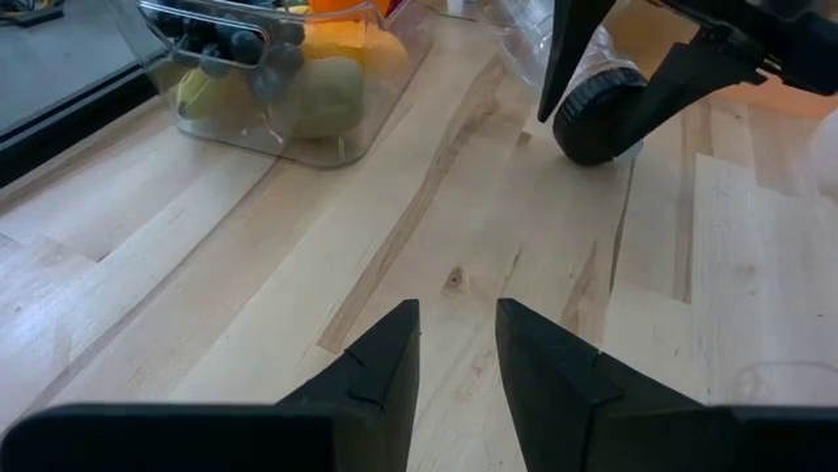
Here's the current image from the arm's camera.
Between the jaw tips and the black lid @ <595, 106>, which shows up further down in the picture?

The jaw tips

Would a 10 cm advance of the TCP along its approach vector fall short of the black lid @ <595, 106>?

Yes

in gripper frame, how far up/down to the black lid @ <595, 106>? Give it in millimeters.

Up: 44 mm

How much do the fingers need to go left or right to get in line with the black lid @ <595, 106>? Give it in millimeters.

Right: 97 mm

